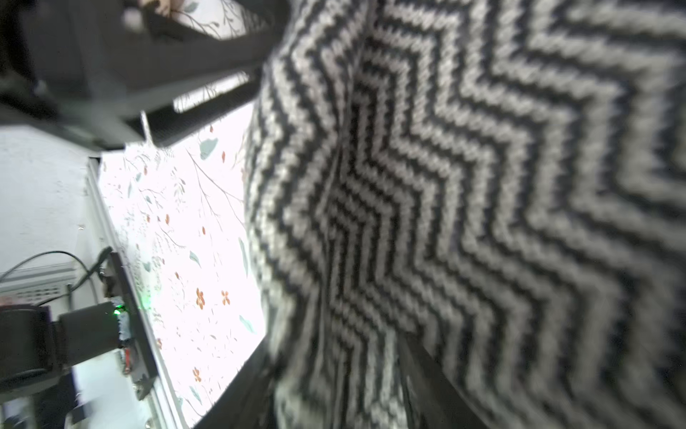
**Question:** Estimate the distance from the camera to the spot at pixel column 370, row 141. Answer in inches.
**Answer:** 4.1 inches

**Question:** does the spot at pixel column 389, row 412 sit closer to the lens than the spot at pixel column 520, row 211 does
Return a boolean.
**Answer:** False

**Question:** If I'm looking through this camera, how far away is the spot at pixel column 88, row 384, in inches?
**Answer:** 21.7 inches

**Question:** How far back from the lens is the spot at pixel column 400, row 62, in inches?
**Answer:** 3.8 inches

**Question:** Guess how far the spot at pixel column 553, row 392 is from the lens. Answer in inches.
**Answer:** 2.7 inches

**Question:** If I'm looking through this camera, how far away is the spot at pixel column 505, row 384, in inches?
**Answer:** 3.0 inches

